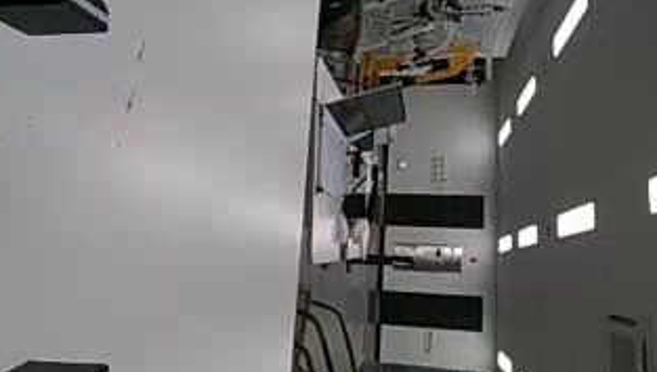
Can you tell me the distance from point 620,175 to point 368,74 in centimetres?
375.6

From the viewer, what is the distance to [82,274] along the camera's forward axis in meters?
0.25

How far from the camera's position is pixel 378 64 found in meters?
6.74

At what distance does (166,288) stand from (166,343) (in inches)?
1.61

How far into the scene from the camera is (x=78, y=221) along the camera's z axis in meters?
0.25

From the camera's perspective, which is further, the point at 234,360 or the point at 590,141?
the point at 590,141

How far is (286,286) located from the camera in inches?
25.60

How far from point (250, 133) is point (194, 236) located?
159mm

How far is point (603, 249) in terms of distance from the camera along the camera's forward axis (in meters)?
4.27

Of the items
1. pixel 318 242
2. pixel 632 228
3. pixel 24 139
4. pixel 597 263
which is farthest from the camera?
pixel 597 263

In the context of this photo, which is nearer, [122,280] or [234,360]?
[122,280]

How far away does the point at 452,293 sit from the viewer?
8.45 m

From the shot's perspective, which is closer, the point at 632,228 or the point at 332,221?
the point at 332,221

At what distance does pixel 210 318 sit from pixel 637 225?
4148 millimetres

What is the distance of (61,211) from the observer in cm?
23.5

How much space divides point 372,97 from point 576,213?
14.859 ft

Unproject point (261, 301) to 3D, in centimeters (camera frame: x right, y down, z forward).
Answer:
(-8.1, 13.9, 54.4)

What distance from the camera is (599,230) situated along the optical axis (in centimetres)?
438.7

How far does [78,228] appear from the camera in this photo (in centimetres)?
24.8

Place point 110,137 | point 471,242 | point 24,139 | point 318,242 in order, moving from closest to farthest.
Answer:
point 24,139 < point 110,137 < point 318,242 < point 471,242

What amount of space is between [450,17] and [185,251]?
13.989ft

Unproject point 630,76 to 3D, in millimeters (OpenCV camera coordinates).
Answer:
(2548, -922, 3837)

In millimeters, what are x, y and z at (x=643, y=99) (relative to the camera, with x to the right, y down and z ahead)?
(2501, -685, 3611)
